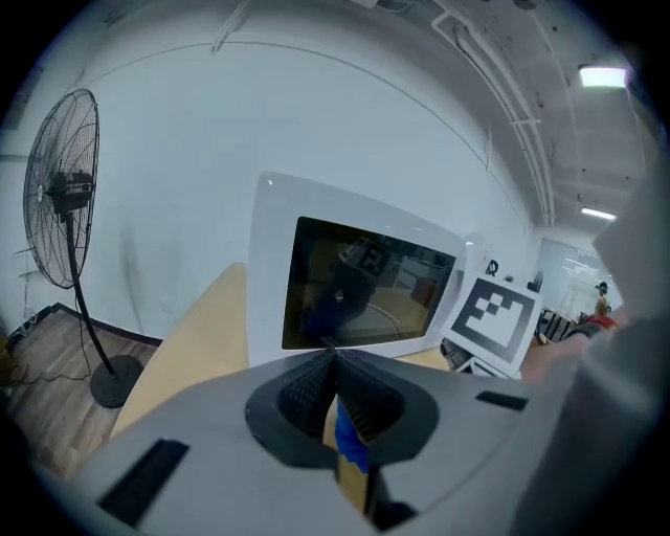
Give me the depth of the spot at pixel (262, 295). [cm] Answer in JSON.
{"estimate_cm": 15.8}

I need to know which is nearer the camera, the spot at pixel (309, 296) or the spot at pixel (227, 305). Answer in JSON.
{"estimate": "spot at pixel (309, 296)"}

the depth at the spot at pixel (307, 197) in cm? Answer in JSON.
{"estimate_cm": 14.1}

what is the distance from camera to the spot at pixel (252, 163) minus the distance to the spot at pixel (238, 334)
[cm] Answer in JSON.
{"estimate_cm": 40.4}

Would the spot at pixel (296, 185) be more than 5.7 cm from the camera in this shot? Answer in JSON.
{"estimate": true}

